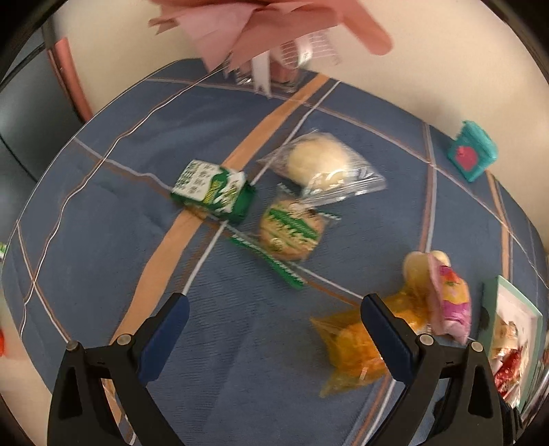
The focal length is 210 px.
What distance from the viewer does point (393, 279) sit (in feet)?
0.56

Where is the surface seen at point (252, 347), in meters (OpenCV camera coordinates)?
(-0.016, 0.084, 0.143)

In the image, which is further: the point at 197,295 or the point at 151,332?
the point at 197,295

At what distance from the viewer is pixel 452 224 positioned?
0.20 meters

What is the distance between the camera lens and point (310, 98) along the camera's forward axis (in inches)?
11.10

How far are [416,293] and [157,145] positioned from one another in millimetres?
324

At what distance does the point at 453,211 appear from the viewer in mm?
209

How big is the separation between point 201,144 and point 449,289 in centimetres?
28.9

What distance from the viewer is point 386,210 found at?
0.658 ft

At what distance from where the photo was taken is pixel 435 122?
293 mm

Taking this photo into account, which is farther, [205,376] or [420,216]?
[420,216]

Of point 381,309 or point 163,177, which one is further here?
point 163,177

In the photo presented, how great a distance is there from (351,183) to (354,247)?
0.06m

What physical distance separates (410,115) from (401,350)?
43.9cm

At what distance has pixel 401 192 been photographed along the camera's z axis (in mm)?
212

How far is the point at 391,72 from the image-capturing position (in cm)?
26.4

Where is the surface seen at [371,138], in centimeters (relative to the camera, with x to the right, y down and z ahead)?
(13.7, -13.5, 24.9)

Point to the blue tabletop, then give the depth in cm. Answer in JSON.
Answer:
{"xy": [120, 213], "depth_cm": 18.2}
